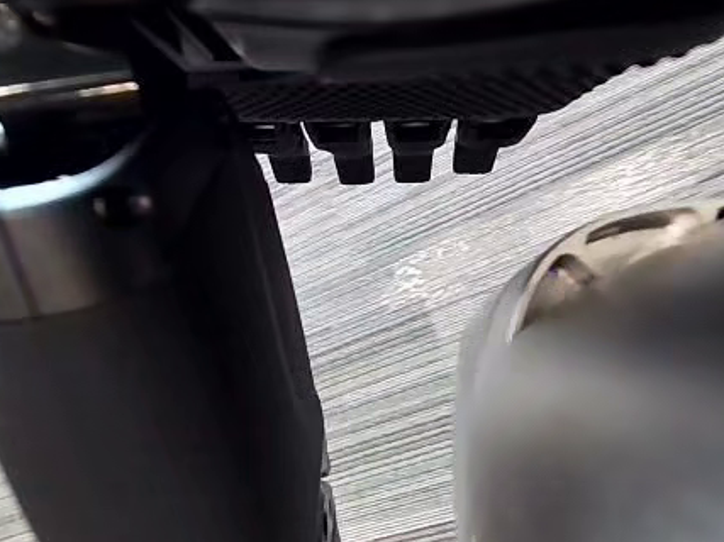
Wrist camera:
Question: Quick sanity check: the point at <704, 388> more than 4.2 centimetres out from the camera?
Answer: yes

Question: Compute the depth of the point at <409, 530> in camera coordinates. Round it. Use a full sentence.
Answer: The distance between the camera and the point at <409, 530> comes out to 56 centimetres.

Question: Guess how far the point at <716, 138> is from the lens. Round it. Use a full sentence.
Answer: Looking through the camera, the point at <716, 138> is about 49 centimetres away.

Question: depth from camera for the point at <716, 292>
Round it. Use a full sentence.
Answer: The estimated depth of the point at <716, 292> from the camera is 10 centimetres.

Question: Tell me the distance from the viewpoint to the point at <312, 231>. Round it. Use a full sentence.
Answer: The estimated depth of the point at <312, 231> from the camera is 66 centimetres.

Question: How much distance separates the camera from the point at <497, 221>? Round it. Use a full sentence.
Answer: The point at <497, 221> appears at a camera distance of 56 centimetres.

